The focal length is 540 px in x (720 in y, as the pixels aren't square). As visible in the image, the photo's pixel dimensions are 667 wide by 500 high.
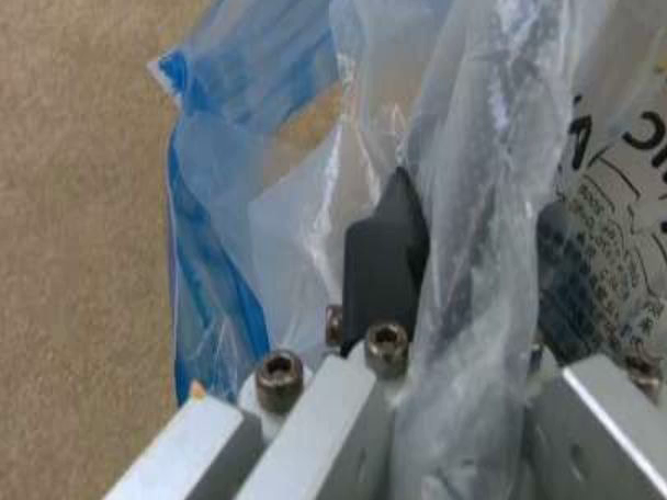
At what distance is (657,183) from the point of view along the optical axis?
0.701 ft

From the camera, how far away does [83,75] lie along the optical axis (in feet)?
1.669

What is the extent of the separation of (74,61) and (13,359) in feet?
0.685

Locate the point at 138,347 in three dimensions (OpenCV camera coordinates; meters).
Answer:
(-0.157, 0.059, 0.452)

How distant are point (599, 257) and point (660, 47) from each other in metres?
0.091

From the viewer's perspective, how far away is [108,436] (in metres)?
0.433

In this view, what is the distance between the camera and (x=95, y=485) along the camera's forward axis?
42.4 cm

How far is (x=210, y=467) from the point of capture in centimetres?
8.0

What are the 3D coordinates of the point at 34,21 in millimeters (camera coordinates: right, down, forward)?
(-282, -163, 517)

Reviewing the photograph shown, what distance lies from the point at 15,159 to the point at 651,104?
1.603 ft

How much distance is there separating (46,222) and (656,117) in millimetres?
458

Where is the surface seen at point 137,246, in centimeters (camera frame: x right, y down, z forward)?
(-16.7, -0.3, 47.3)

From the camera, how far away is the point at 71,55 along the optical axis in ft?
1.681

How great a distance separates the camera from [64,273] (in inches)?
18.13

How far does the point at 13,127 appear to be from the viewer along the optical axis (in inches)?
19.20

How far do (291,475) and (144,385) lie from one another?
1.318 ft

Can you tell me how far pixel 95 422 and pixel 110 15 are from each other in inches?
11.37

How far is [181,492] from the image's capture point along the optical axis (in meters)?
0.077
